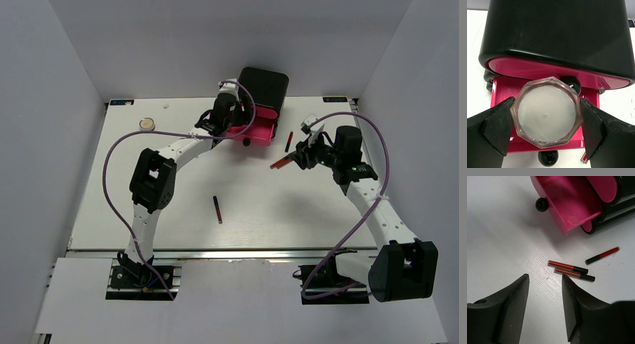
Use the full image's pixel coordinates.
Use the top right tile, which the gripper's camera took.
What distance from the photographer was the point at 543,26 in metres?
0.133

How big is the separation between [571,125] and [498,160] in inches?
2.53

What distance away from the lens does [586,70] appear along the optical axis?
0.144 meters

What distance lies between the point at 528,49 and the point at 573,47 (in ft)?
0.155

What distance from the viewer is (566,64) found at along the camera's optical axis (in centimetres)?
13.4

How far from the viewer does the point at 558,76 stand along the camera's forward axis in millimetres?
160

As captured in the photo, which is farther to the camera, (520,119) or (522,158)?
(522,158)

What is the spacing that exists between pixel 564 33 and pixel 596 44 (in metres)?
0.040

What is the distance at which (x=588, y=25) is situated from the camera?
0.157m

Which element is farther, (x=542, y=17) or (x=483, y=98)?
(x=483, y=98)

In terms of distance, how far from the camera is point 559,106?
12.4 centimetres

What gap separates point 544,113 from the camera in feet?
0.404

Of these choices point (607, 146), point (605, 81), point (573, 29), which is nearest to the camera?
point (607, 146)

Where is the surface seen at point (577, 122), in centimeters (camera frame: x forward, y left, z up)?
(12.5, -2.5, -3.5)

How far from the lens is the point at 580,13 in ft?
0.515

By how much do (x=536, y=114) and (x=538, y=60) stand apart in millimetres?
49

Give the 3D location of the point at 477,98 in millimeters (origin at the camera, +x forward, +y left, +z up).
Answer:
(262, 140, -28)
